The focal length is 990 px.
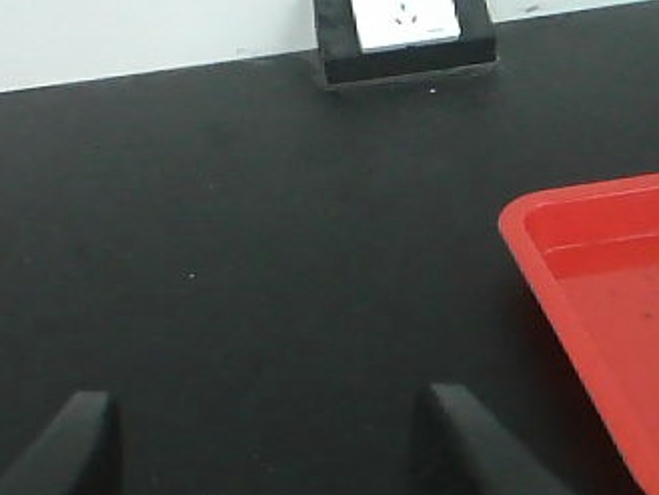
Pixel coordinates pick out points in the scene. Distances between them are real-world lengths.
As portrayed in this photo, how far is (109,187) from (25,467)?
659 mm

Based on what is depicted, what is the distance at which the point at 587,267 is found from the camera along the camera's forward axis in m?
0.588

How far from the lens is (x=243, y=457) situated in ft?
1.596

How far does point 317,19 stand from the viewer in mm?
862

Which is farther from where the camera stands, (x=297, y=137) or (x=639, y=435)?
(x=297, y=137)

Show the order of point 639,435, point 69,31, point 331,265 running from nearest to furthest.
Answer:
point 639,435 → point 331,265 → point 69,31

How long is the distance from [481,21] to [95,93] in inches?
13.76

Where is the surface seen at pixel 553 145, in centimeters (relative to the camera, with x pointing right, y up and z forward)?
(16.1, 7.4, 72.3)

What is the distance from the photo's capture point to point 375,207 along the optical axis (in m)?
0.675

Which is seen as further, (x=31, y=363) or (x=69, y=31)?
(x=69, y=31)

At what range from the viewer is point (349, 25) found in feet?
2.789

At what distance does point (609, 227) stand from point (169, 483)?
0.995 feet

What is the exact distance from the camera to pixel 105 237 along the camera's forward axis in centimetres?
67.4

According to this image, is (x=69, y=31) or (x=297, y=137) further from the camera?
(x=69, y=31)

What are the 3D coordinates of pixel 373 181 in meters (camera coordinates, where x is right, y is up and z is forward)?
(0.032, 0.047, 0.704)

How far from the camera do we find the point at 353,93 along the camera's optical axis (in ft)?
2.733

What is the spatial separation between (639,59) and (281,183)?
13.08 inches

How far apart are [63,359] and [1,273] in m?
0.116

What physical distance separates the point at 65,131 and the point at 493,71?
0.366 meters

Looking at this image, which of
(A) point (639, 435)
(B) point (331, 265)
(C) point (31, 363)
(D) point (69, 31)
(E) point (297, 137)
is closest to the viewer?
(A) point (639, 435)

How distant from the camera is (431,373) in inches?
20.70

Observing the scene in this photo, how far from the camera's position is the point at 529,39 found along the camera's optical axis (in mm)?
887

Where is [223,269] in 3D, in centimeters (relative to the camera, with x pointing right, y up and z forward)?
(-6.7, -1.4, 62.7)
